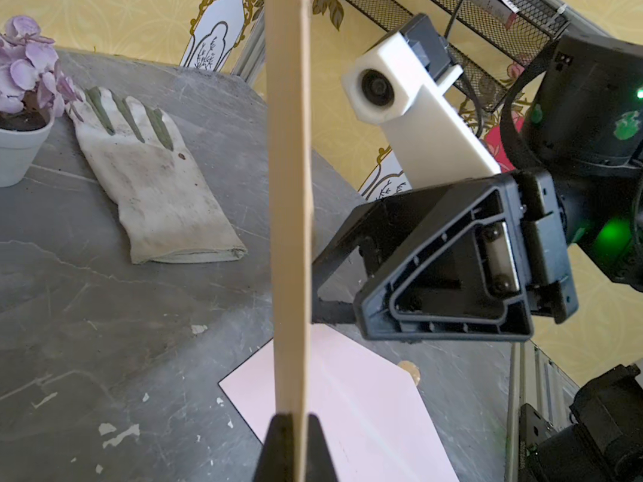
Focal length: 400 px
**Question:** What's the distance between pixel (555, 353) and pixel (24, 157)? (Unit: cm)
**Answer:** about 83.1 cm

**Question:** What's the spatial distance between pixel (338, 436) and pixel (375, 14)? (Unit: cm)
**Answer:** about 67.1 cm

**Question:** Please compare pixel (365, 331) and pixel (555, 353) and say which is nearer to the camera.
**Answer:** pixel (365, 331)

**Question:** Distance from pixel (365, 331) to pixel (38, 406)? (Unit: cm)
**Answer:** about 19.5 cm

